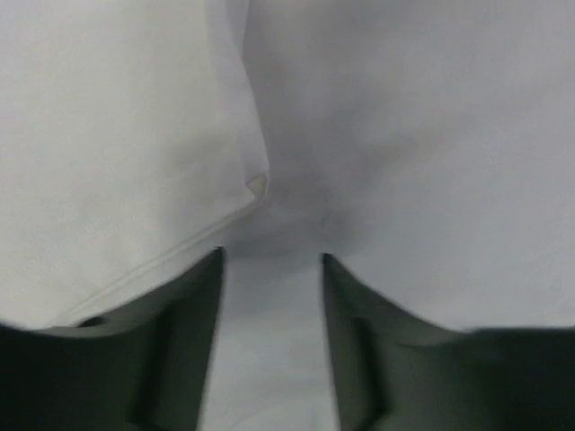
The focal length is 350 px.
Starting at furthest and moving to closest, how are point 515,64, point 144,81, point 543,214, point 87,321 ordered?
point 543,214 > point 515,64 > point 144,81 > point 87,321

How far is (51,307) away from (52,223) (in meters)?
0.040

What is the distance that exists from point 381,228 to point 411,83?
6.6 centimetres

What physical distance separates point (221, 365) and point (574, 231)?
209 millimetres

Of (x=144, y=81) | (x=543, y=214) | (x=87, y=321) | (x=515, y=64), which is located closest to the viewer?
(x=87, y=321)

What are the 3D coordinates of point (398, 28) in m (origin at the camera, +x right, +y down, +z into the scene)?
(0.044, -0.075, 0.138)

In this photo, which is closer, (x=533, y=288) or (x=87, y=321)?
(x=87, y=321)

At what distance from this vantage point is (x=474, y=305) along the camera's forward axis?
203 millimetres

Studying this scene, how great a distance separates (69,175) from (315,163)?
0.322ft

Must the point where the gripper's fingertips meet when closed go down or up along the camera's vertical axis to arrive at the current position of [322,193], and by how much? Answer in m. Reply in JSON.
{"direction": "up", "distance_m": 0.029}

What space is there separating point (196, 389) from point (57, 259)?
8.6 cm

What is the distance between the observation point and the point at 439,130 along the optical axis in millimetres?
157

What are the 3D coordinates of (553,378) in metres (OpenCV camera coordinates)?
(0.024, 0.014, 0.031)

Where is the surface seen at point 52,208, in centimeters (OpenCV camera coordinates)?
(-9.3, -0.4, 13.8)

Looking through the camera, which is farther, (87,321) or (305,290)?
(305,290)

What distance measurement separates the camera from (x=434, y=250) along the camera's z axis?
182mm

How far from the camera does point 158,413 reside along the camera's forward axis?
0.077 m

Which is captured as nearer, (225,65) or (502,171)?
(225,65)

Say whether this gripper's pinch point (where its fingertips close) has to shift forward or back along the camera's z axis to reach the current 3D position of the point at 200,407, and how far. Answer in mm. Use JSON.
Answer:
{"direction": "back", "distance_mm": 37}

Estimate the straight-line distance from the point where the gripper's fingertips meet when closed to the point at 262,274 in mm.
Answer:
21

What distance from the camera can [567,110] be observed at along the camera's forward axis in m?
0.166

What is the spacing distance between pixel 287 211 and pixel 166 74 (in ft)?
0.240

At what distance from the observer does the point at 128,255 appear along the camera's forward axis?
0.150 meters

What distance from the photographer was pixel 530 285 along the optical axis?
20.6cm

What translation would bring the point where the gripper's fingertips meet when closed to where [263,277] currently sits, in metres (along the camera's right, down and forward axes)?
(-0.005, 0.011, 0.019)

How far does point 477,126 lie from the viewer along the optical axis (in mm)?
160

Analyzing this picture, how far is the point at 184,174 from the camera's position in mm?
143
